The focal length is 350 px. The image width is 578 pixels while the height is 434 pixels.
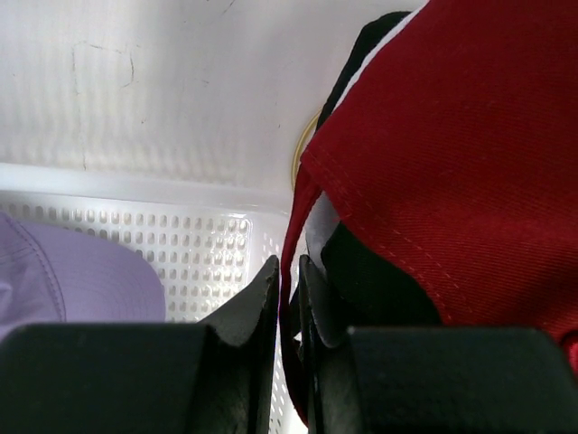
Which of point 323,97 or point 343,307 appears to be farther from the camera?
point 323,97

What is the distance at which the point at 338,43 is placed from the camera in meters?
0.28

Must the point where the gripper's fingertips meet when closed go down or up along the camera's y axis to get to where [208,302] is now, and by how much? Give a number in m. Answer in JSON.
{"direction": "down", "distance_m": 0.060}

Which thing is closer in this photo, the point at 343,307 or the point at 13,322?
the point at 343,307

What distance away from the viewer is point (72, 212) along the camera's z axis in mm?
281

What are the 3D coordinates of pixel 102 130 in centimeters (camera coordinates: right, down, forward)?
(-14.8, -6.7, 27.3)

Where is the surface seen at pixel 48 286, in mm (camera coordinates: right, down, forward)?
(-176, 50, 251)

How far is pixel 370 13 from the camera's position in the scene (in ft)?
0.92

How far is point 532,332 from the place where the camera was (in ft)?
0.11

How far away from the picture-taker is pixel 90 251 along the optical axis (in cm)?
27.8

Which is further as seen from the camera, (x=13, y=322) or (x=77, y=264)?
(x=77, y=264)

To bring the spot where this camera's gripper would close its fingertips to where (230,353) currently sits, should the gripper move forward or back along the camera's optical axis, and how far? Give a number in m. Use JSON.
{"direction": "back", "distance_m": 0.104}

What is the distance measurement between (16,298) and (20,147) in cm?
11.6

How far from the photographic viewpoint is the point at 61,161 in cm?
27.4

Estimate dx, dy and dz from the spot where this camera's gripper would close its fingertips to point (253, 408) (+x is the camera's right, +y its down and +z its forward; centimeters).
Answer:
(-0.6, 1.8, -8.3)

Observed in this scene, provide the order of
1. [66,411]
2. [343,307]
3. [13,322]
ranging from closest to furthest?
1. [66,411]
2. [343,307]
3. [13,322]

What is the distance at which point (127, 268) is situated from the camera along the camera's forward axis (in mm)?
291

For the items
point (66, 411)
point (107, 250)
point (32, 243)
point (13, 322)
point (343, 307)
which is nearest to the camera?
point (66, 411)

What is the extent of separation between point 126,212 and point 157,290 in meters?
0.07

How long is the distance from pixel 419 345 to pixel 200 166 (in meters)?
0.28

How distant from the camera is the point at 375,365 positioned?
1.28 inches

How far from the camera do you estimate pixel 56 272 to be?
25.9 centimetres

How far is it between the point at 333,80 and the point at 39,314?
0.916ft

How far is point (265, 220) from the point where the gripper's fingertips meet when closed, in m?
0.14

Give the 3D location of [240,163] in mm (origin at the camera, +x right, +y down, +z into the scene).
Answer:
(-43, -45, 296)

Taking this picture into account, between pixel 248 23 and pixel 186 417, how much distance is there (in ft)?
0.95

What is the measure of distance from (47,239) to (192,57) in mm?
176
